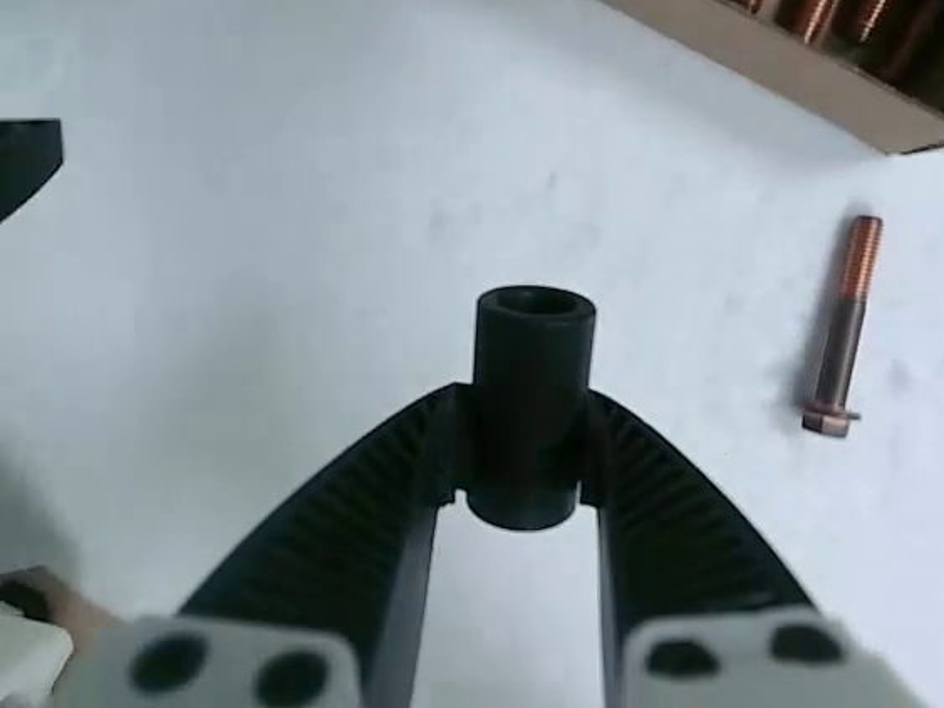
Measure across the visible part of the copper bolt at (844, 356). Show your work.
Real span ≈ 7.3 cm
Opposite edges: (826, 435), (877, 216)
Span in pixels = sqrt((877 - 826)^2 + (435 - 216)^2) = 225 px
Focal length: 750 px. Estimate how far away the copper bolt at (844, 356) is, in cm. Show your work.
Distance = focal length * real span / span in pixels = 750 * 7.3 / 225 = 24.3 cm
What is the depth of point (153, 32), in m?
0.251
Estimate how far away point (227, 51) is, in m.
0.251
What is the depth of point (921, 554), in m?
0.265
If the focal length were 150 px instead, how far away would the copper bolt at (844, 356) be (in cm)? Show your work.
Distance = focal length * real span / span in pixels = 150 * 7.3 / 225 = 4.9 cm
